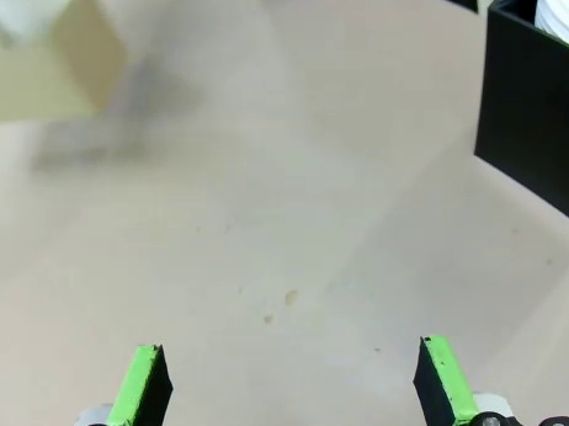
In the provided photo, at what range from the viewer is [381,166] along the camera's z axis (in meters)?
0.337

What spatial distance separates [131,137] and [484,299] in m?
0.348

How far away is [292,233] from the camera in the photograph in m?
0.332

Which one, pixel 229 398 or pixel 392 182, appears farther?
pixel 392 182

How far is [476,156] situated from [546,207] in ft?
0.216

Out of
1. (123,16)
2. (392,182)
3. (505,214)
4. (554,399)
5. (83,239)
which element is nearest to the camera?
(554,399)

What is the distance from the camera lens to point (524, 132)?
252mm

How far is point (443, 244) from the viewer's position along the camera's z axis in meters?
0.298

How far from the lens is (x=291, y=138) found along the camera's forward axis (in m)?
0.370

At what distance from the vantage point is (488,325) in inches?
10.48

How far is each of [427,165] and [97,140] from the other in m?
0.325

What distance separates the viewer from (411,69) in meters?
0.369

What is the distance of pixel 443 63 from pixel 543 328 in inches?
9.21

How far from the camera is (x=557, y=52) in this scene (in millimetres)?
185

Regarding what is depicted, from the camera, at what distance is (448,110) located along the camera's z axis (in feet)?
1.123

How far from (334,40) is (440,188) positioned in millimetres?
186

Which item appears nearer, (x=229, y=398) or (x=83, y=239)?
(x=229, y=398)

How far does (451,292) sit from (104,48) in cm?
33.0

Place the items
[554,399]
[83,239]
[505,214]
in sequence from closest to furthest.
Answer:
[554,399] → [505,214] → [83,239]

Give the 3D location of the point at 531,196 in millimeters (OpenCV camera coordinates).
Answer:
(180, -14, 294)

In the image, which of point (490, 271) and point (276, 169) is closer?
point (490, 271)

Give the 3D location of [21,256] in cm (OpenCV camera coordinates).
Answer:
(-26.8, 4.2, 40.4)

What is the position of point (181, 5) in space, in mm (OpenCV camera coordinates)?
(-124, -258, 506)
